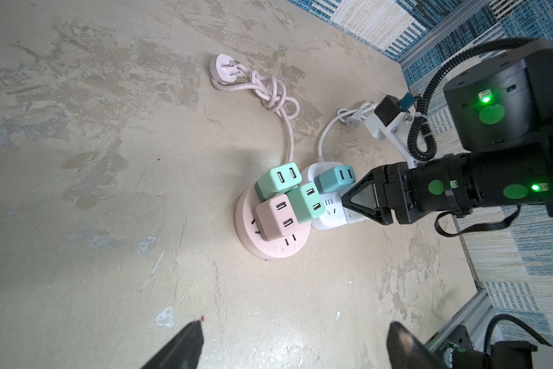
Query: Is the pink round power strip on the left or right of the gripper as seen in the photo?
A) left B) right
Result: A)
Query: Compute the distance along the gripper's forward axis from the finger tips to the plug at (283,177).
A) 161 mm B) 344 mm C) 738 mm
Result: A)
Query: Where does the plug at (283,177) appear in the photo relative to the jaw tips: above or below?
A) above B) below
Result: A)
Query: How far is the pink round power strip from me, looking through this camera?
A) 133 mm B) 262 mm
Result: B)
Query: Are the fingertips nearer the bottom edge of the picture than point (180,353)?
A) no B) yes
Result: A)
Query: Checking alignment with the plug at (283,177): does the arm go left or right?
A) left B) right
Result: A)
